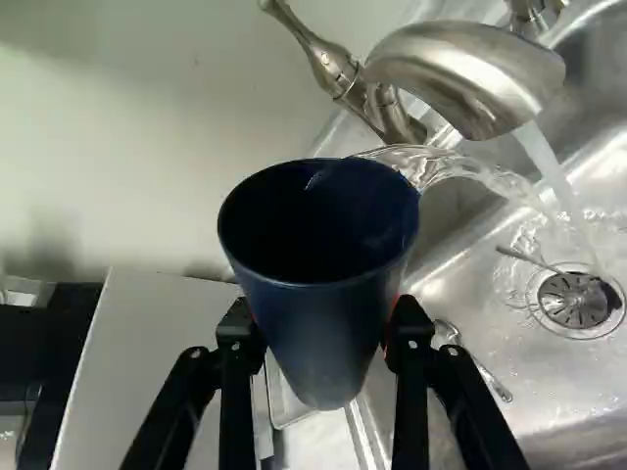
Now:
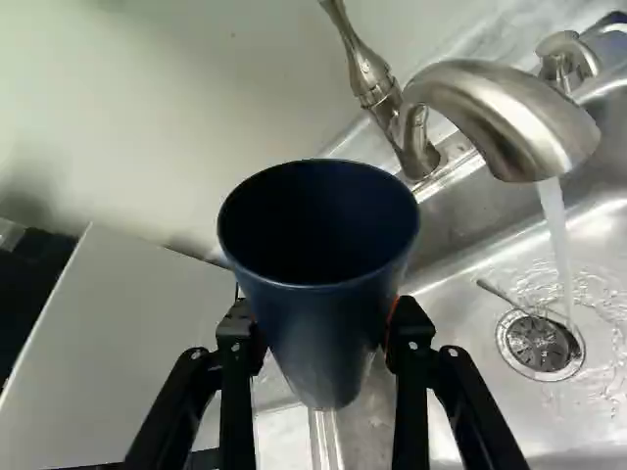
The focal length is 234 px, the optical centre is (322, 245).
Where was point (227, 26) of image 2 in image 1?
[189, 55]
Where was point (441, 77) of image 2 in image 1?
[390, 49]
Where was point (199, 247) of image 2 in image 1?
[216, 269]
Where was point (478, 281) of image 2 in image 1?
[497, 247]
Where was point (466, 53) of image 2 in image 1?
[430, 16]
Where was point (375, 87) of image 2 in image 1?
[340, 76]
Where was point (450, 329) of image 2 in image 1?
[475, 301]
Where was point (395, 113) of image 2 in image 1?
[365, 97]
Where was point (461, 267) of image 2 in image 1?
[476, 236]
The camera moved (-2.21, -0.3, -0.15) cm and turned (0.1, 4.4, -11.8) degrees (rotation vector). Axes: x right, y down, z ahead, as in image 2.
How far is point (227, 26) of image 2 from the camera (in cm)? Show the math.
In image 1: (189, 55)
Lens distortion: small
Without the rotation = (189, 55) rotated by (-0.1, -4.4, 11.8) degrees = (209, 22)
Parallax in x = 209 − 227 = -18 px
Pixels from centre = 209 − 322 = -113 px
Depth = (focal length × move right − pixels from centre × move ahead) ÷ parallax = (234 × (-2.21) − (-113) × (-0.15)) ÷ (-18) = (-517.14 − 16.95) ÷ (-18) = -534.09 ÷ (-18) = 29.7 cm
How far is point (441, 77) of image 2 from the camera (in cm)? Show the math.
In image 1: (390, 49)
Lens distortion: small
Without the rotation = (390, 49) rotated by (-0.1, -4.4, 11.8) degrees = (408, 70)
Parallax in x = 408 − 441 = -33 px
Pixels from centre = 408 − 322 = 86 px
Depth = (focal length × move right − pixels from centre × move ahead) ÷ parallax = (234 × (-2.21) − 86 × (-0.15)) ÷ (-33) = (-517.14 − (-12.9)) ÷ (-33) = -504.24 ÷ (-33) = 15.3 cm
